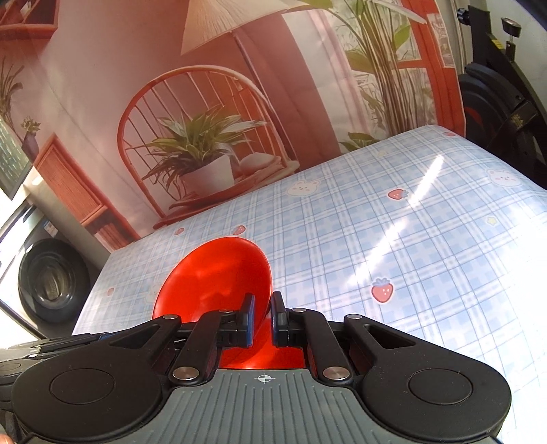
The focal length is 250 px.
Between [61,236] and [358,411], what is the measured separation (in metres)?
1.71

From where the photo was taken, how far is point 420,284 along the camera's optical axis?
229mm

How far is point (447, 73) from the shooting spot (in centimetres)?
40.5

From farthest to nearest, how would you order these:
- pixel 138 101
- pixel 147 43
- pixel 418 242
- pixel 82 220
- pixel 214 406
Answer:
pixel 82 220
pixel 138 101
pixel 147 43
pixel 418 242
pixel 214 406

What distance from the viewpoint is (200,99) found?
502mm

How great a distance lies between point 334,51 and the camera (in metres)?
0.42

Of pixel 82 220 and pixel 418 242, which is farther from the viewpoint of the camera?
pixel 82 220

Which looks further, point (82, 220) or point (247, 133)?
point (82, 220)

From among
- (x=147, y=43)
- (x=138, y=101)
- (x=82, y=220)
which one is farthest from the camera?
(x=82, y=220)

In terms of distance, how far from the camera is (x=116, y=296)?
501mm

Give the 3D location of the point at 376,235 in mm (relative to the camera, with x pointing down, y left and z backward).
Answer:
(-2, -146, -302)

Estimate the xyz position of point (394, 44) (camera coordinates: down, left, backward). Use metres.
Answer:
(-0.432, -0.296, -0.389)

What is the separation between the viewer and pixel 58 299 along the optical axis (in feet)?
3.67

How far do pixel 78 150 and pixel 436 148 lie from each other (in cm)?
85.7

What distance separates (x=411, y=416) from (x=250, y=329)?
0.07 m

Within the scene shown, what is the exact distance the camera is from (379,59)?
1.388ft

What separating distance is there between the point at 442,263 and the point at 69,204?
96.8 cm

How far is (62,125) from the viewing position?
497 mm

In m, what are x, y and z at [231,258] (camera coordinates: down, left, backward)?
(0.016, 0.023, -0.196)

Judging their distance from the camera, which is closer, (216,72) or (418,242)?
(418,242)

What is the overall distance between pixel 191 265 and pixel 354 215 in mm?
242

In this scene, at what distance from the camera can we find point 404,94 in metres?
0.47

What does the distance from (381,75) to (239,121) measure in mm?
355
